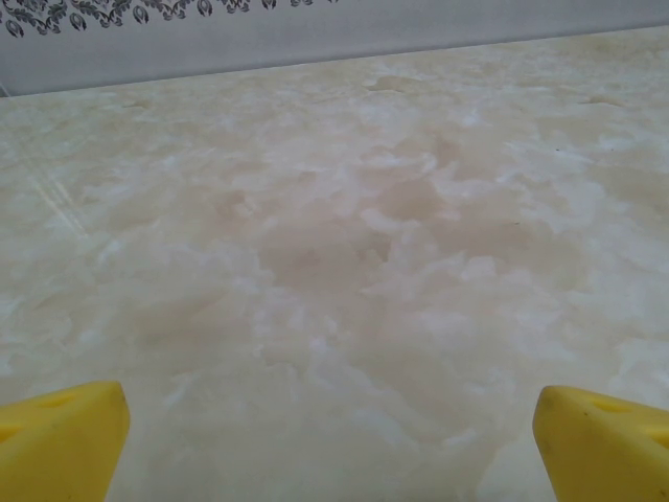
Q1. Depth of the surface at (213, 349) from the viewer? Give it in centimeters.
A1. It's about 18.9 cm away.

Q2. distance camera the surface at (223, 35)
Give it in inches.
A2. 15.6 in.

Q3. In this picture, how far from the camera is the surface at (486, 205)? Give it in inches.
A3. Roughly 9.3 in.

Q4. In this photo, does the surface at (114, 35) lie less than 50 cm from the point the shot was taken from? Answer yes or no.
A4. Yes

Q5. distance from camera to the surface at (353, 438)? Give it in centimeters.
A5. Estimated at 15.9 cm.

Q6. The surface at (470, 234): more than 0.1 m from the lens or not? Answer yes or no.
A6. Yes

